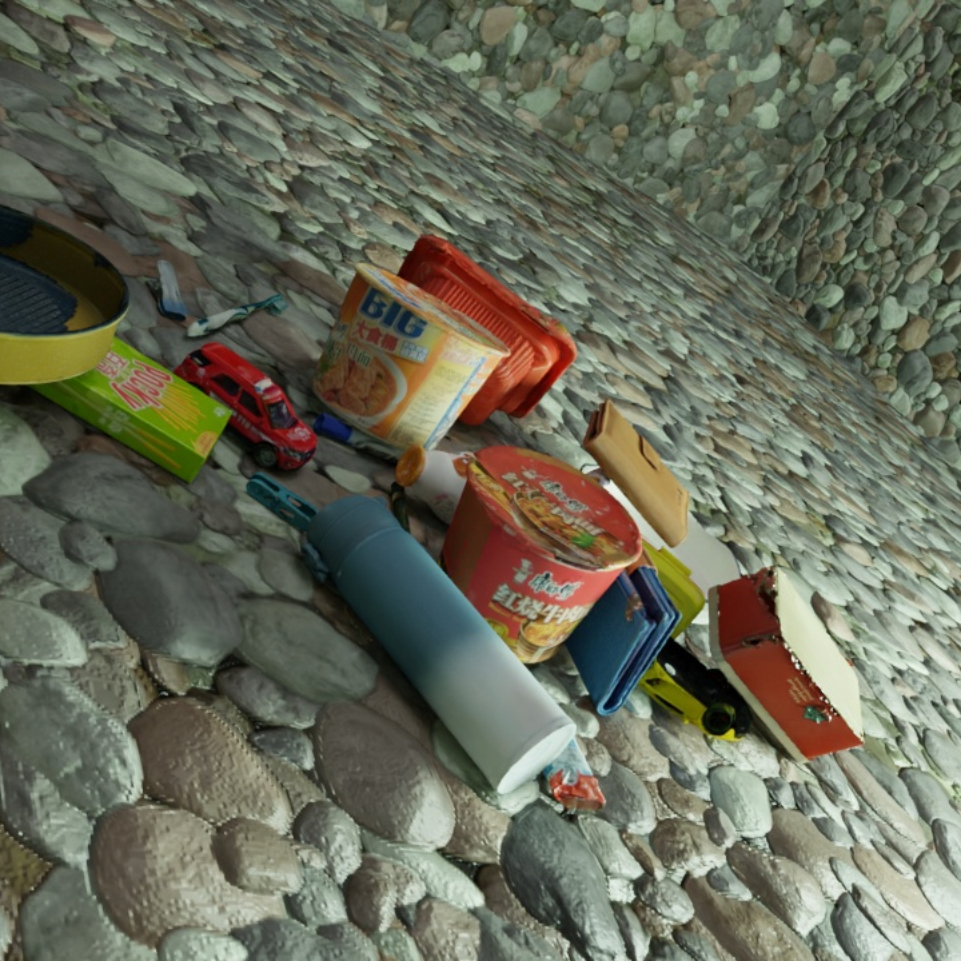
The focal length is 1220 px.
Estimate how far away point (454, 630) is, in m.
0.76
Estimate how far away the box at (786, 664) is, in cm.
102.5
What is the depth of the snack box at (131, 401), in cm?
83.3
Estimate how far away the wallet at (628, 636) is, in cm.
93.3
